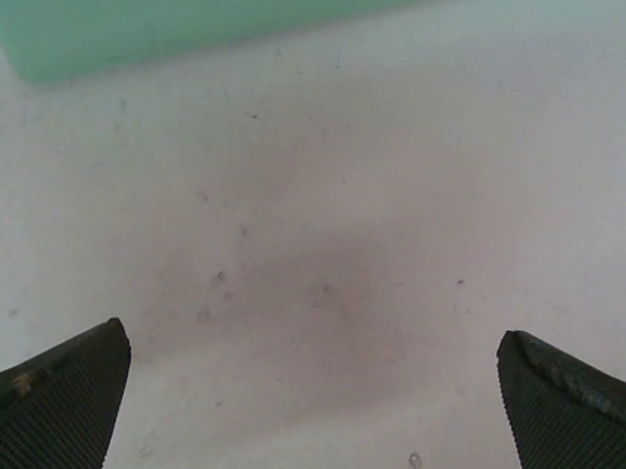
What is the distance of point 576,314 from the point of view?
0.781 ft

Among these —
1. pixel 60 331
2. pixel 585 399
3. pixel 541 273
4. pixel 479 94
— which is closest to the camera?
pixel 585 399

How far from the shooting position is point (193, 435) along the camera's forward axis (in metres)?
0.206

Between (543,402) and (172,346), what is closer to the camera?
(543,402)

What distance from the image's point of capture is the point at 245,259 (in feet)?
0.753

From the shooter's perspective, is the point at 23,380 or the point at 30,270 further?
the point at 30,270

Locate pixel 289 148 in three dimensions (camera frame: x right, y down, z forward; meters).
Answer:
(-0.010, -0.035, 0.247)

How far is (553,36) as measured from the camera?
0.926 ft

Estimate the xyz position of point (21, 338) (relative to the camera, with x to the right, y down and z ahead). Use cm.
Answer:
(-10.5, 3.8, 21.0)

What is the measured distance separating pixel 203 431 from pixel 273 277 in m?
0.062

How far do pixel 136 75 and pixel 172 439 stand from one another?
0.147m

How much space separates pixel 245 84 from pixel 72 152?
0.248 feet

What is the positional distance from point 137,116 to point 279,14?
0.234 feet

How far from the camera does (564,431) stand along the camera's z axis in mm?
108

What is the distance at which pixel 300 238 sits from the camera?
235 mm

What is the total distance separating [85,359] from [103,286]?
0.102 meters

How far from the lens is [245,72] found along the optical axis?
0.840ft

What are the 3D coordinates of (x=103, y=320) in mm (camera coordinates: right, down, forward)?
(-77, 32, 216)

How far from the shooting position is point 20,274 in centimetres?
21.8

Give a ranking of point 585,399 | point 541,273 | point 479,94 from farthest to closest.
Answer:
point 479,94
point 541,273
point 585,399

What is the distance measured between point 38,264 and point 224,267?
69mm

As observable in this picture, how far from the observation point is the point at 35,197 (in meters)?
0.228

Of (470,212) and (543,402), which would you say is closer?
(543,402)
